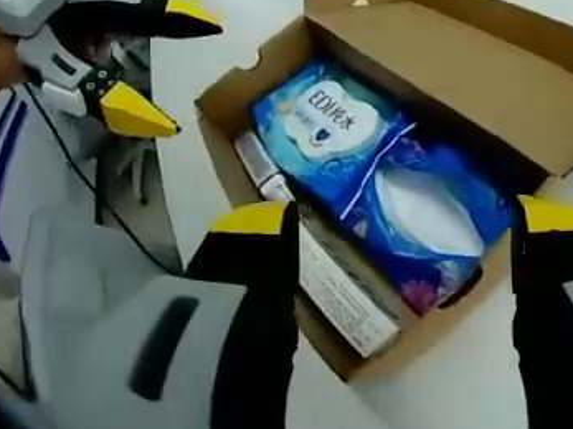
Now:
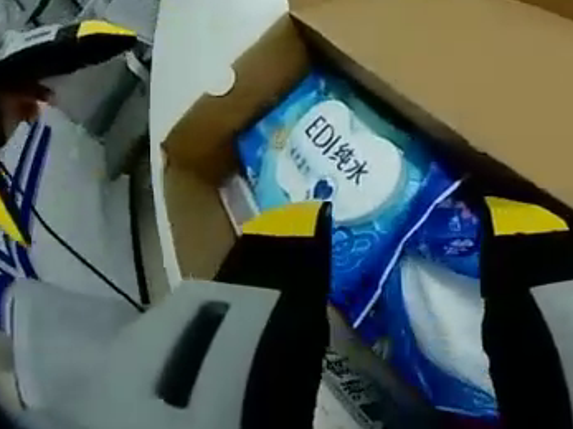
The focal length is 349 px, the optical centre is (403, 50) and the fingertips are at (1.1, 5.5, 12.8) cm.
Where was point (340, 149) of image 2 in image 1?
[336, 110]
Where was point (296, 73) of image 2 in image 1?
[302, 61]
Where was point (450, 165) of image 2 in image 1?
[410, 114]
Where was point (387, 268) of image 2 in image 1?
[365, 176]
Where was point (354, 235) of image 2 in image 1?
[343, 162]
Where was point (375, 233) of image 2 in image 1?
[358, 160]
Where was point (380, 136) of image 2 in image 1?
[363, 101]
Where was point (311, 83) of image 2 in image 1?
[312, 69]
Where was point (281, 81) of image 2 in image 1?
[291, 65]
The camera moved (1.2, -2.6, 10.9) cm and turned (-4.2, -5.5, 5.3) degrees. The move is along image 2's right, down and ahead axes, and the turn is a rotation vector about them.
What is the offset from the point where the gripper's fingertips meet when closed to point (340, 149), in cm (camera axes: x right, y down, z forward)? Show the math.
In image 1: (336, 110)
Lens distortion: small
Without the rotation = (336, 110) rotated by (4.2, 5.5, -5.3) degrees = (375, 88)
Parallax in y = 88 - 149 = -61 px
Pixels from centre = 88 - 50 = 38 px
Depth = (focal length * move down - pixels from centre * move ahead) / parallax = (349 * (-2.6) - 38 * 10.9) / (-61) = (-907.4 - 414.2) / (-61) = -1321.6 / (-61) = 21.7 cm
Right of the camera: about -4.0 cm
Down from the camera: about 6.4 cm
Offset = (right, down, depth) - fingertips = (-4.0, 6.4, 21.7) - (1.1, 5.5, 12.8) = (-5.1, 0.9, 8.9) cm
Is that point where the fingertips would close? no
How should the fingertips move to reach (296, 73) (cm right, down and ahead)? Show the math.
In image 1: (302, 61)
Lens distortion: small
Without the rotation = (302, 61) rotated by (4.2, 5.5, -5.3) degrees = (338, 43)
Parallax in x = 338 - 296 = 42 px
Pixels from centre = 338 - 403 = -65 px
Depth = (focal length * move right - pixels from centre * move ahead) / parallax = (349 * 1.2 - (-65) * 10.9) / 42 = (418.8 - (-708.5)) / 42 = 1127.3 / 42 = 26.8 cm
Right of the camera: about -8.5 cm
Down from the camera: about 1.8 cm
Offset = (right, down, depth) - fingertips = (-8.5, 1.8, 26.8) - (1.1, 5.5, 12.8) = (-9.6, -3.7, 14.0) cm
Is that point where the fingertips would close? no
